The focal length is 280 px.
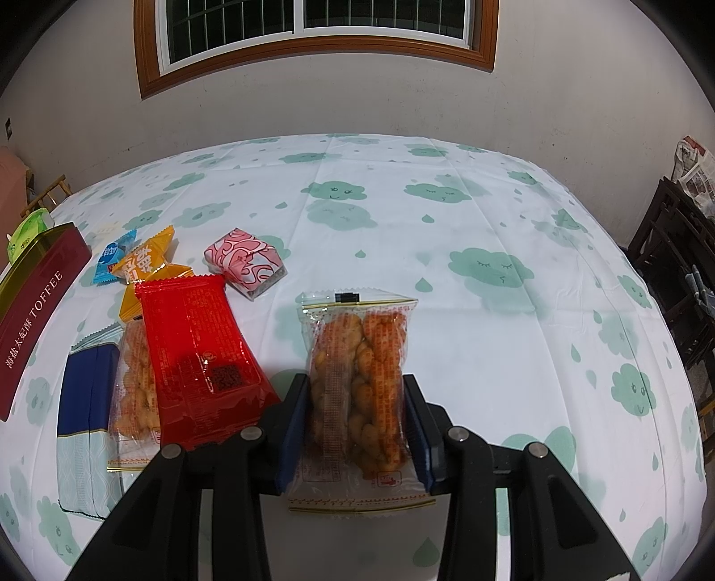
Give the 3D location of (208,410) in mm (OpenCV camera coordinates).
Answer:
(-60, 43, 99)

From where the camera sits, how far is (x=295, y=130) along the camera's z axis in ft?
3.095

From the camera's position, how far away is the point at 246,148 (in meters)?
0.391

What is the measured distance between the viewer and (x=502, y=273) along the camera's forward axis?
18.3 centimetres

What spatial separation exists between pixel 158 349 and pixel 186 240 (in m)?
0.142

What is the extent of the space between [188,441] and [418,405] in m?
0.093

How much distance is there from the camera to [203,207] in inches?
9.87

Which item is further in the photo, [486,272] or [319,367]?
[486,272]

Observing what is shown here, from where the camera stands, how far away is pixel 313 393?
0.104m

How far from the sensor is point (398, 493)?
86mm

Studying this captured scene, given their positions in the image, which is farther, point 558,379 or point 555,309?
point 555,309

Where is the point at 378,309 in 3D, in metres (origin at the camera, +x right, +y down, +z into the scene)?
(0.012, 0.000, 0.125)

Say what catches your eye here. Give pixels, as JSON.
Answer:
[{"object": "clear twist-snack packet", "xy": [132, 380]}]

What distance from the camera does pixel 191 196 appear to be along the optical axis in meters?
0.275

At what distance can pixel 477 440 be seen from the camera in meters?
0.071

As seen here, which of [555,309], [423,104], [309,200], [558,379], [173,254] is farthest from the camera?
[423,104]

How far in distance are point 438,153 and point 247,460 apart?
44.1 centimetres

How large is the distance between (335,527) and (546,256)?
257mm
